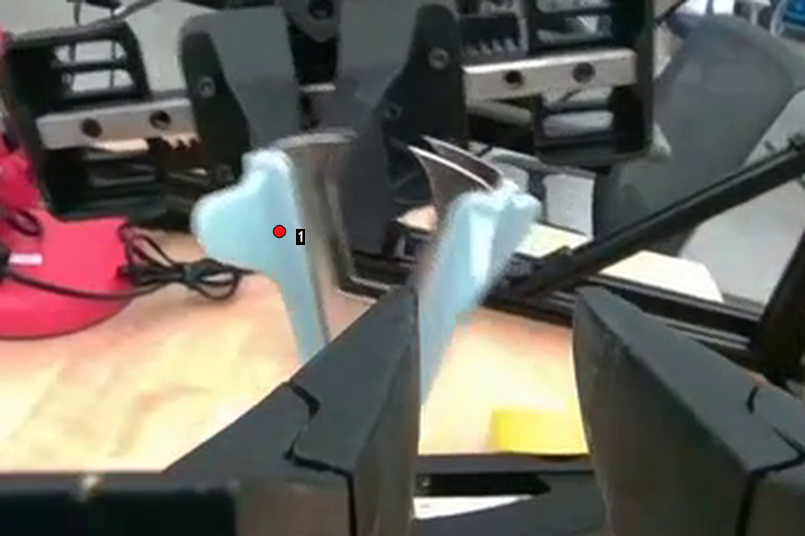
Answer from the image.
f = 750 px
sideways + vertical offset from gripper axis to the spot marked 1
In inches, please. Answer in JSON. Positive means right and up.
{"right_in": -1.4, "up_in": 0.0}

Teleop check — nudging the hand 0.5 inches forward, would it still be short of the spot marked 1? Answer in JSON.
{"value": true}

